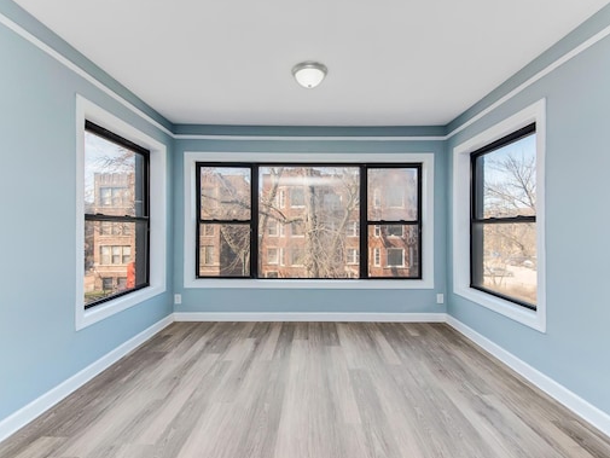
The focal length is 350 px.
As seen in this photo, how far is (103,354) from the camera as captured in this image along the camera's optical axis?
2943mm

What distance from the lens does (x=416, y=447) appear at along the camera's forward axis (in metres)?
1.90

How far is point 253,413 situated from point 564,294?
87.4 inches

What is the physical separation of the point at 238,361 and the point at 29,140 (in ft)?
7.35

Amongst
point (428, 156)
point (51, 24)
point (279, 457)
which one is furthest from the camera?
point (428, 156)

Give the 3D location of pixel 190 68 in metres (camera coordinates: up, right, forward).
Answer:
(1.29, -0.92, 2.77)

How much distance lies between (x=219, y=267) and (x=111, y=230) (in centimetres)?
148

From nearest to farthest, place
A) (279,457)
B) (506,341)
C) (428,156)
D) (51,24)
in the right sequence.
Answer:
1. (279,457)
2. (51,24)
3. (506,341)
4. (428,156)

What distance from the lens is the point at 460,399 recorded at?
243cm

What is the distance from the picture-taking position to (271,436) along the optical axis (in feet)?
6.58

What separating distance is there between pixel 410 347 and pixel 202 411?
206cm

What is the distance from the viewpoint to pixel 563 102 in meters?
2.32

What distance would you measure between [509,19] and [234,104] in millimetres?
2474

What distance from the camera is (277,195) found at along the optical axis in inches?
178

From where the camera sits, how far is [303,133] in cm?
431

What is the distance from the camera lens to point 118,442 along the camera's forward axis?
1965 millimetres

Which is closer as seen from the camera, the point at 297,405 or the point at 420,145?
the point at 297,405

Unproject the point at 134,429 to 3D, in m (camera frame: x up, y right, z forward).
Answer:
(-1.18, -1.00, 2.09)

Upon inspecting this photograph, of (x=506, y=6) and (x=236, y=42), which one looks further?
(x=236, y=42)

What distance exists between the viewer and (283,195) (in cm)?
453

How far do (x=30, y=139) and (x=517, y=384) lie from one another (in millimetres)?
3755

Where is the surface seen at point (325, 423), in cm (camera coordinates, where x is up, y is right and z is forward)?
(-117, 13, 213)

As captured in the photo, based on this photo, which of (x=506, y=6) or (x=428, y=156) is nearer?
(x=506, y=6)
